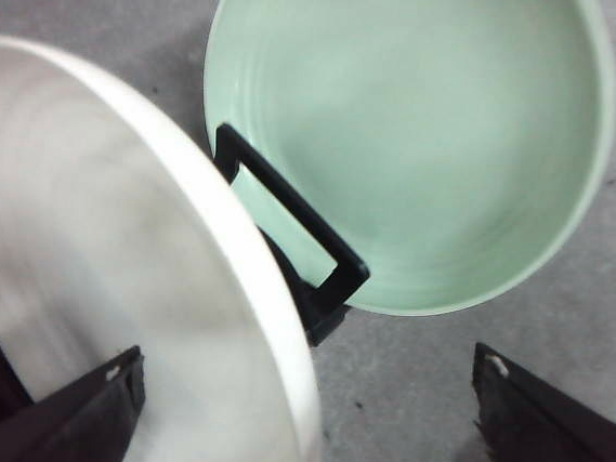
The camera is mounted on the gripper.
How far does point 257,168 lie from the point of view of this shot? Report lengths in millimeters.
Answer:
about 251 millimeters
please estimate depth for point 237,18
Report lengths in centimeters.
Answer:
about 27.0 centimeters
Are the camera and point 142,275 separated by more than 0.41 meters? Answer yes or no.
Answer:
no
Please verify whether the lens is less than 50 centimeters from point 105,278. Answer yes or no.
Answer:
yes
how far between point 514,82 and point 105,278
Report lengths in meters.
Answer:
about 0.198 meters
